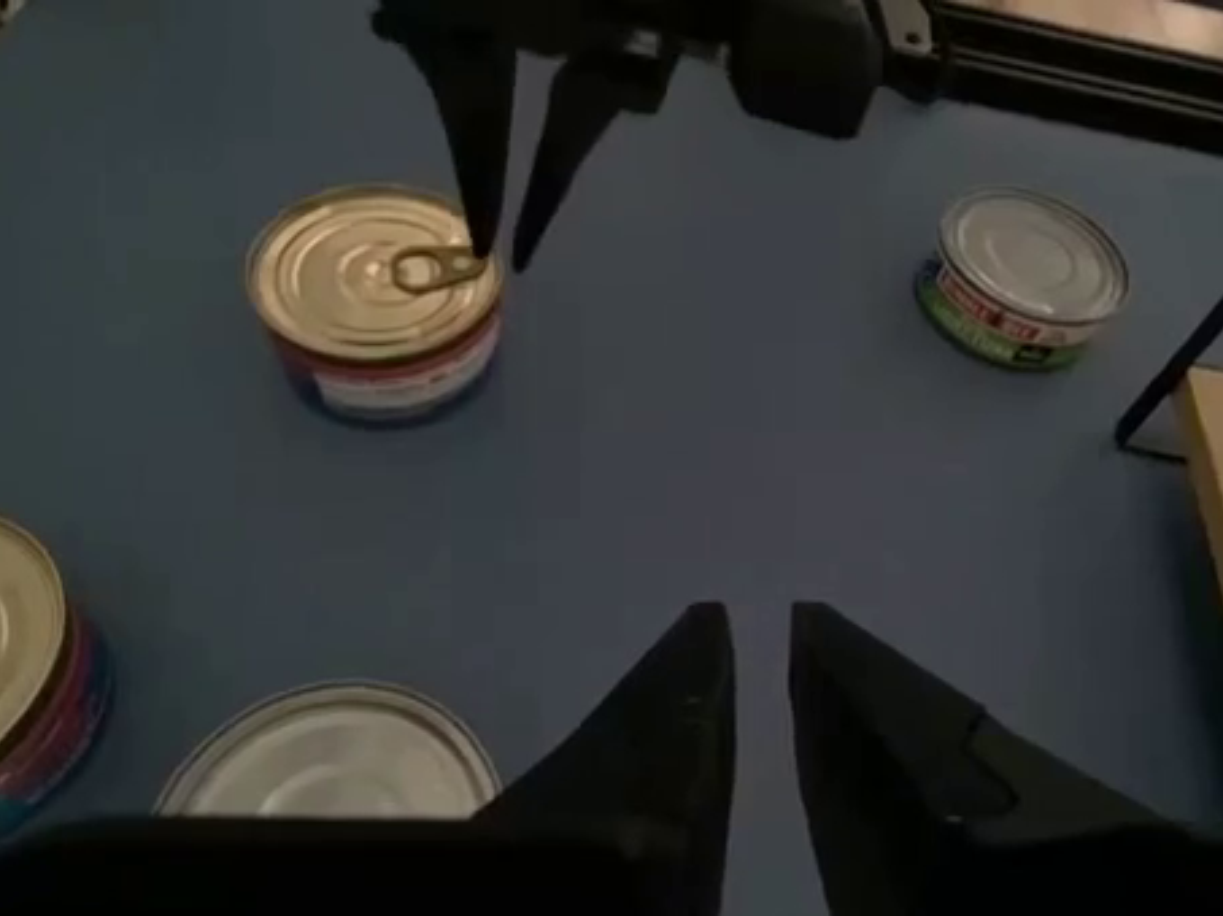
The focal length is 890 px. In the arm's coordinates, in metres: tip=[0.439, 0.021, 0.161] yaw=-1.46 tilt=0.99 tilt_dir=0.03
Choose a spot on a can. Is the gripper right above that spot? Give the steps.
Can: at (371, 282)
Where the gripper would land: (636, 913)
Error right in the image ≈ -0.100 m
Error up in the image ≈ 0.188 m
Image right, in the arm's axes = (cos(yaw), sin(yaw)) = (cos(-1.46), sin(-1.46)) = (0.111, -0.994)
Image up, in the arm's axes = (-sin(yaw), cos(yaw)) = (0.994, 0.111)
Move = error right × image right + error up × image up = -0.100 × (0.111, -0.994) + 0.188 × (0.994, 0.111) = (0.176, 0.120) m
Target = tip + move = (0.439, 0.021) + (0.176, 0.120) = (0.615, 0.141) m
Length of the move = √(0.176² + 0.120²) = 0.213 m
Lined up (within 0.02 m)? 0.213 ≥ 0.02, so no
